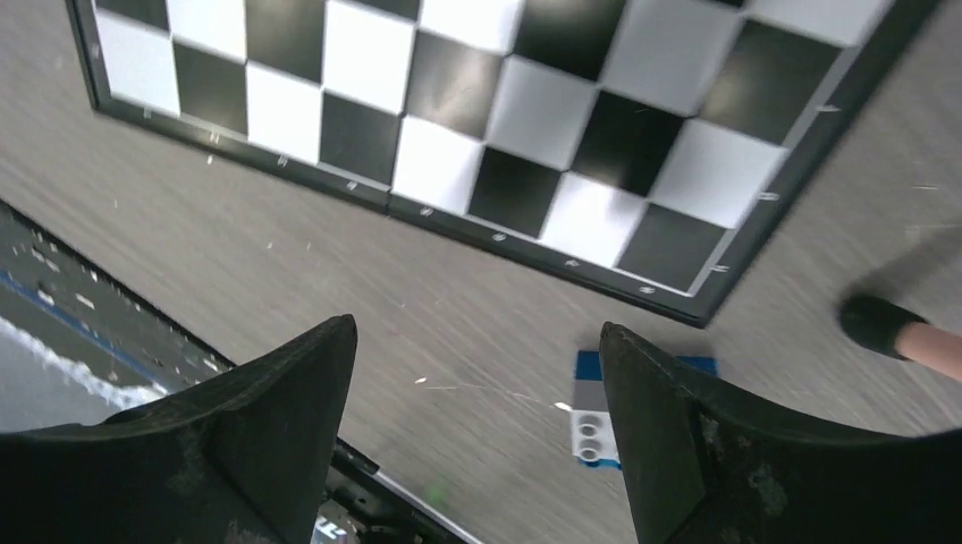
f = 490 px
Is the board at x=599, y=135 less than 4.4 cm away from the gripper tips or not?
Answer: No.
